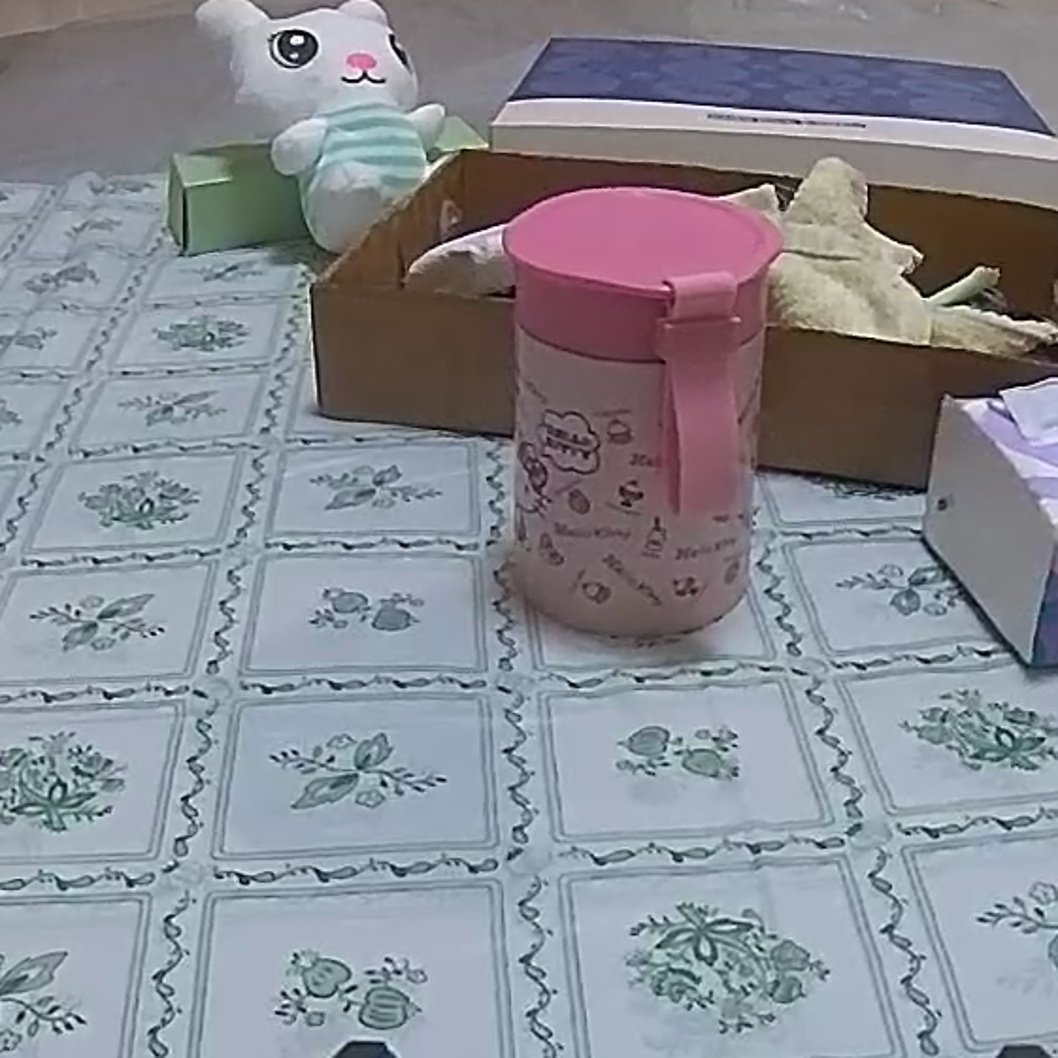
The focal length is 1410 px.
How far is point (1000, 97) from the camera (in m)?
0.916
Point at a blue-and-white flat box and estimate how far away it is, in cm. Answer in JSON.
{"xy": [781, 108], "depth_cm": 84.5}
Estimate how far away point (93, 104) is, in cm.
102.6
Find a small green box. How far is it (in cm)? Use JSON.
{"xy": [225, 193], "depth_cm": 75.4}
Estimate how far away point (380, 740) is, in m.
0.439
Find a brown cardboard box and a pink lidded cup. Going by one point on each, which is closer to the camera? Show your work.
Brown cardboard box: at (432, 344), depth ≈ 57.3 cm
Pink lidded cup: at (649, 410), depth ≈ 44.1 cm
Comparison: 44.1 < 57.3
Closer to the camera: pink lidded cup
